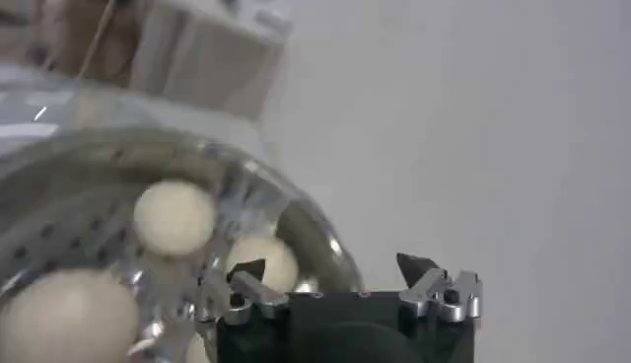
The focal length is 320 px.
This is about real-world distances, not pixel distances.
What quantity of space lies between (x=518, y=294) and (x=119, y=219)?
1.423ft

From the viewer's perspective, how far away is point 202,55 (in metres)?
1.121

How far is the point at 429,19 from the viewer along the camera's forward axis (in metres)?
0.498

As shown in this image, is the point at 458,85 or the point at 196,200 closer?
the point at 196,200

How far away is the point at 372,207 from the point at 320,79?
1.004 feet

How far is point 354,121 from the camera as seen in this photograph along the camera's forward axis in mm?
603

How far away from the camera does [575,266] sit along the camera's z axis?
1.059ft

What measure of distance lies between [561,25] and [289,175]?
53.5 centimetres

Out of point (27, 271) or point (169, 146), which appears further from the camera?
point (169, 146)

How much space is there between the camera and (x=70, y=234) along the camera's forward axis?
0.268 m

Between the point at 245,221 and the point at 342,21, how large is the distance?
0.482 meters

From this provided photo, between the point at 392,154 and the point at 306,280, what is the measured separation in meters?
0.280

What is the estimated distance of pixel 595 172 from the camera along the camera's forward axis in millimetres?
314

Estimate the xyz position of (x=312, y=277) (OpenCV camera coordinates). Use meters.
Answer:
(-0.006, 0.096, 0.337)

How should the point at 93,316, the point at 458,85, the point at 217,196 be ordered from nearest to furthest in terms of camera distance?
the point at 93,316, the point at 217,196, the point at 458,85

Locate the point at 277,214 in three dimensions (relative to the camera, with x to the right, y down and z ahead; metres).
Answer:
(-0.045, 0.032, 0.359)

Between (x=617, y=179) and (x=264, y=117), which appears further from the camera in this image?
(x=264, y=117)

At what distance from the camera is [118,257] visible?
0.904ft

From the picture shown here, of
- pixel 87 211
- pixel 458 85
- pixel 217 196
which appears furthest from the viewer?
pixel 458 85

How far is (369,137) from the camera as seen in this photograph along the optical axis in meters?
0.573

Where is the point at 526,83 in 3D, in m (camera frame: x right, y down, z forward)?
(0.247, -0.121, 0.376)

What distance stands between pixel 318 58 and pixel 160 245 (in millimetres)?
543

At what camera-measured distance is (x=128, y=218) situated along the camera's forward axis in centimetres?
30.7
